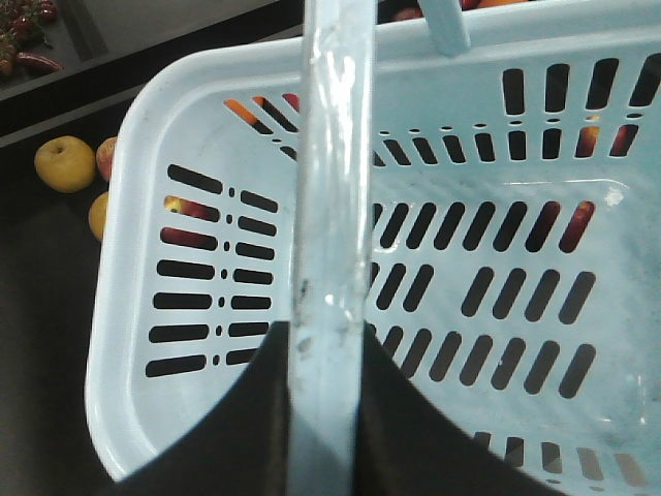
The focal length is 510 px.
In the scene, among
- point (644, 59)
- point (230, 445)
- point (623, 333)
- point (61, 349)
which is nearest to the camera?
point (230, 445)

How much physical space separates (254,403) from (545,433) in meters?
0.25

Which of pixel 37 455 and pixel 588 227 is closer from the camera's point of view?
pixel 588 227

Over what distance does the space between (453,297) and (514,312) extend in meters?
0.04

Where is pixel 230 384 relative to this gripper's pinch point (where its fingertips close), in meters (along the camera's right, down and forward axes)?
(-0.048, 0.059, 0.165)

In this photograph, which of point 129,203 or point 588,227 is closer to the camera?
point 129,203

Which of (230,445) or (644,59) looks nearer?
(230,445)

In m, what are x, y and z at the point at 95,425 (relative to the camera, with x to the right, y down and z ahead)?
(-0.095, 0.086, 0.222)

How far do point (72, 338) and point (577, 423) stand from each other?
0.59 m

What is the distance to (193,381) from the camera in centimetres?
26.8

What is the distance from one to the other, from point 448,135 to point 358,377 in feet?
0.73

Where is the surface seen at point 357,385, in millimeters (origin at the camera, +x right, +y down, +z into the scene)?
(7, 27, 87)

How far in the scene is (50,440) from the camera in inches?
22.76

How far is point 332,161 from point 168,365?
0.21 meters

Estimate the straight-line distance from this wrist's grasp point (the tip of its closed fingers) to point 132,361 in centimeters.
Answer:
15.2

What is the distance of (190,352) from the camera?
273 millimetres

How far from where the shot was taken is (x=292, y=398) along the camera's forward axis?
87 millimetres

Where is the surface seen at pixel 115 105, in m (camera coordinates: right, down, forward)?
(-0.313, -0.186, 0.801)

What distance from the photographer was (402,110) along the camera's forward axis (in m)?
0.26

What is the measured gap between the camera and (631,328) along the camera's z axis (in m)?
0.28

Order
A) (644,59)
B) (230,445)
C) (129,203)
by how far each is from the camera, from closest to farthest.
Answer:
(230,445), (644,59), (129,203)

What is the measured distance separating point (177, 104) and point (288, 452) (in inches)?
7.90

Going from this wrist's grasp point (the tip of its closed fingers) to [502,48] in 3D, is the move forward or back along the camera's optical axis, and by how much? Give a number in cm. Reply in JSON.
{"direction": "forward", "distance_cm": 7.6}

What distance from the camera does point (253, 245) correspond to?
331mm

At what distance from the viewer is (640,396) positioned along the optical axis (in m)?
0.27

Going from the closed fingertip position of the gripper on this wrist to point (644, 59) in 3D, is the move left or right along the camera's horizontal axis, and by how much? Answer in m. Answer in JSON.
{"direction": "right", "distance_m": 0.118}

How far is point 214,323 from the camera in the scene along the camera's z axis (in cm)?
29.4
